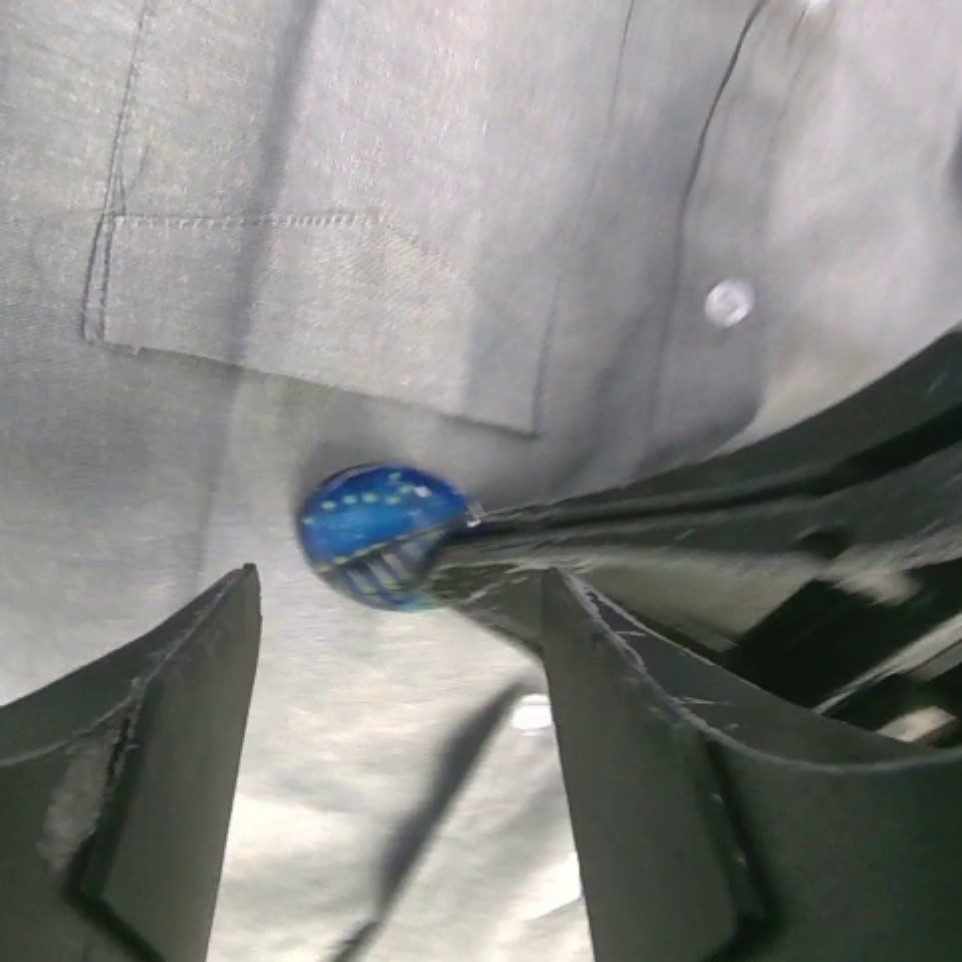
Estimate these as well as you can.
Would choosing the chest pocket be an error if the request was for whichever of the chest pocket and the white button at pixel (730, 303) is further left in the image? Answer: no
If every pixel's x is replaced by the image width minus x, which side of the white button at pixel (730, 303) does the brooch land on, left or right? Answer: right
